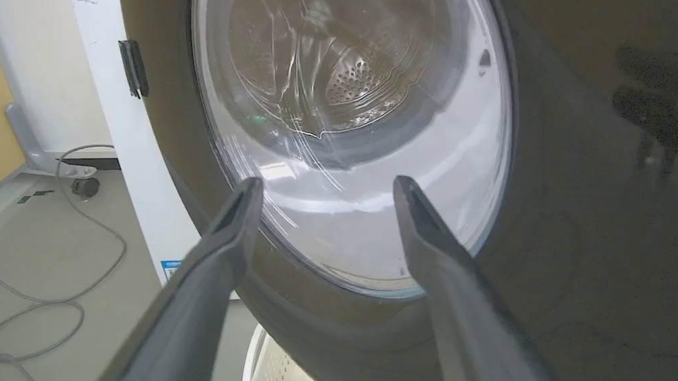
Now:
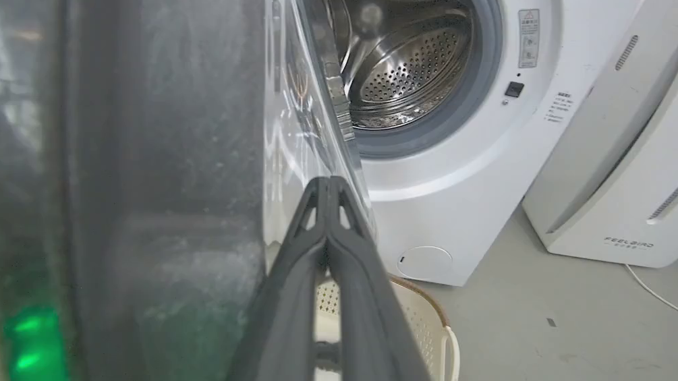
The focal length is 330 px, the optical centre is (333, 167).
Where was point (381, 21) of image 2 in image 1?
[332, 16]
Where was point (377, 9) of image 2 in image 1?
[326, 4]
